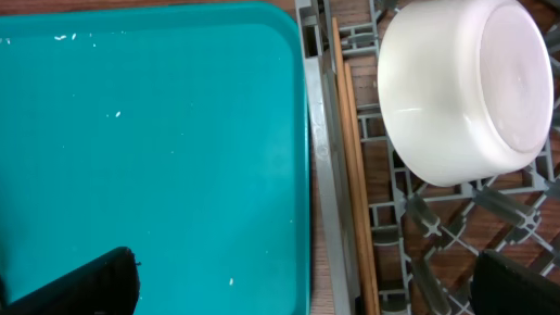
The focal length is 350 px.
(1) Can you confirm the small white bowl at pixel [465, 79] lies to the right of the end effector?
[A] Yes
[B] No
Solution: [A]
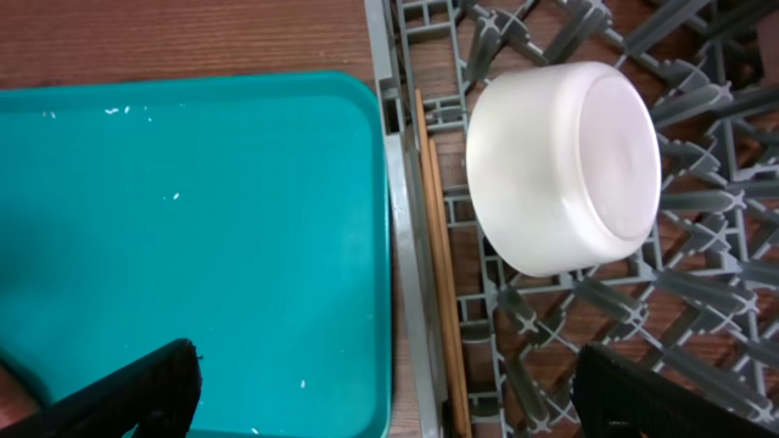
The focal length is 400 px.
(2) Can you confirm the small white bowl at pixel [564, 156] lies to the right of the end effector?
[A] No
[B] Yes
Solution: [B]
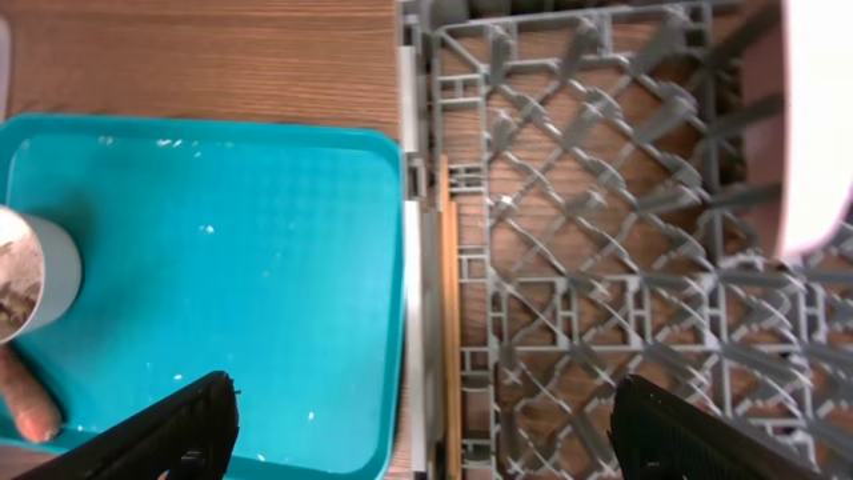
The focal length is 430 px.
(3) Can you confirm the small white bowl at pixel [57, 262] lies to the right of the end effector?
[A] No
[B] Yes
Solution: [A]
